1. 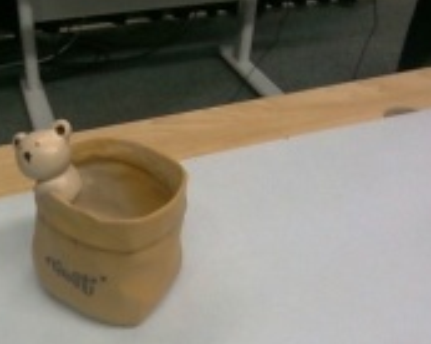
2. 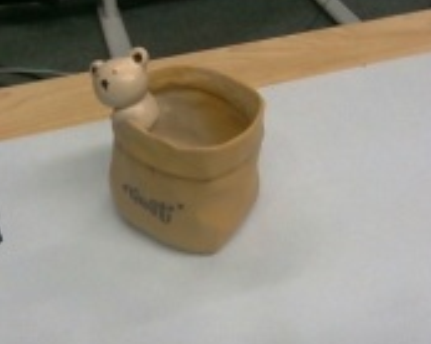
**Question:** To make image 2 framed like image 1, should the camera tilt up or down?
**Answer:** up

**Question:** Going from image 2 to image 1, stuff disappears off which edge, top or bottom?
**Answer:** bottom

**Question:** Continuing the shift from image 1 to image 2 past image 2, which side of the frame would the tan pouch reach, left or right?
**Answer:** right

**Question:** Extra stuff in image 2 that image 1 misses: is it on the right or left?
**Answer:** left

